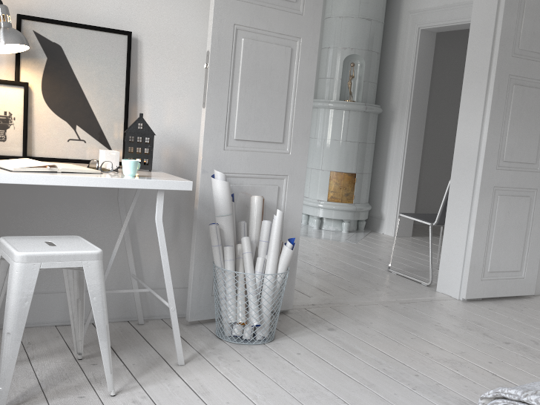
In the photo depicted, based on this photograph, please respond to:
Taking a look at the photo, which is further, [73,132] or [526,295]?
[526,295]

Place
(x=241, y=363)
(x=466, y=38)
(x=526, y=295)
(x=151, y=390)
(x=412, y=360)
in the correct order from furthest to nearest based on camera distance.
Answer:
1. (x=466, y=38)
2. (x=526, y=295)
3. (x=412, y=360)
4. (x=241, y=363)
5. (x=151, y=390)

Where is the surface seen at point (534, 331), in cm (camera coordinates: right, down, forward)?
(152, 74, 374)

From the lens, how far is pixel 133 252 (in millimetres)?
3246

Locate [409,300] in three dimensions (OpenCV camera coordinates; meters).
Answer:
(0.90, 0.63, 4.21)

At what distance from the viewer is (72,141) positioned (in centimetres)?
296

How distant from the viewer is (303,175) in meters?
3.57

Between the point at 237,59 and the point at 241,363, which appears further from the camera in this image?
the point at 237,59

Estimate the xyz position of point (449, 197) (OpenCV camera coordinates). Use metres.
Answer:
(1.22, -0.03, 4.44)

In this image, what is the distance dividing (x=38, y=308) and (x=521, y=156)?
3.12 m

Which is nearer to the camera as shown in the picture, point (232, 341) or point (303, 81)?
point (232, 341)

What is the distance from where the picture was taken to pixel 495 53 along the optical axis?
4118 mm

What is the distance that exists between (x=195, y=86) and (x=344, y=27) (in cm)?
373

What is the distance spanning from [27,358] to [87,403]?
20.0 inches

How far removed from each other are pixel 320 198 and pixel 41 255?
476 centimetres

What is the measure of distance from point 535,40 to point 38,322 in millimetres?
3418

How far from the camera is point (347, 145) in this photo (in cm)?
668

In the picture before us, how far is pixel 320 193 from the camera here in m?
6.80

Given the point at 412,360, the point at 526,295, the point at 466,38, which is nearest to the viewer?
the point at 412,360

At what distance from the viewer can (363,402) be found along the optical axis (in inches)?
99.4

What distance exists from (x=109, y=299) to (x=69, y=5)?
138 centimetres

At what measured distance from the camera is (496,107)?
4.16m

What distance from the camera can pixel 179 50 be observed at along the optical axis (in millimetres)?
3212
